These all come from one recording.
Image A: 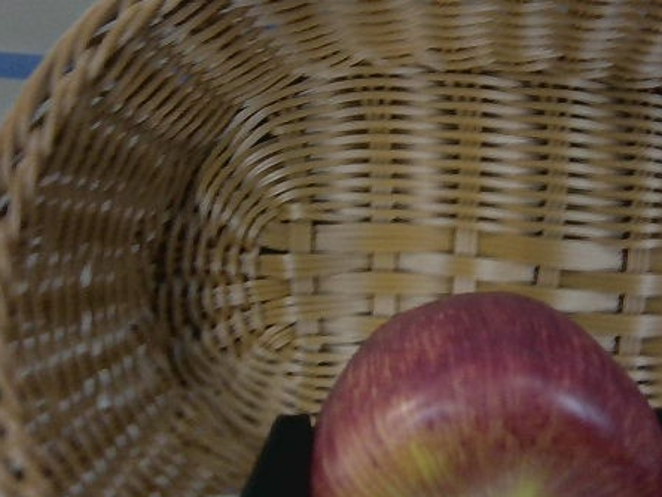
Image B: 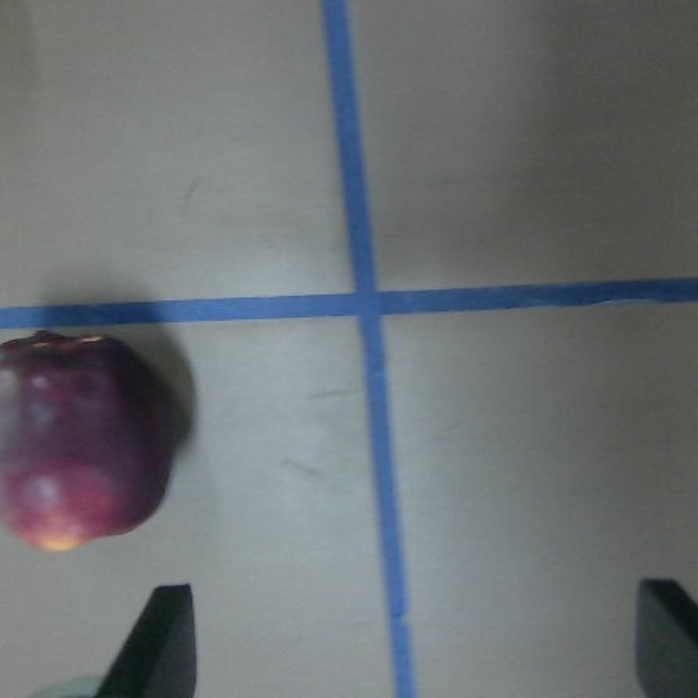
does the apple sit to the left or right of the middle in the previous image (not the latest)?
Right
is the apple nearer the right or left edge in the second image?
Left
